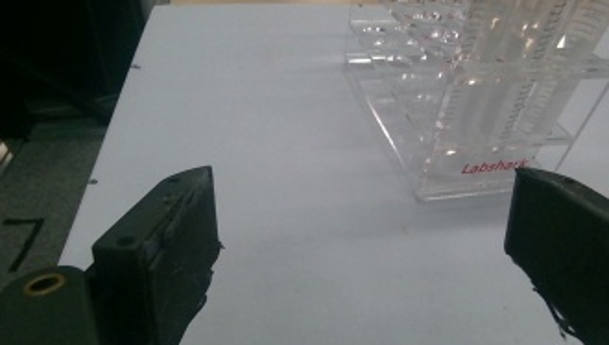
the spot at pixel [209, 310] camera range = 15.8 centimetres
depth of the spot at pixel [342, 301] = 16.2 centimetres
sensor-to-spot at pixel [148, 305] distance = 6.6 centimetres
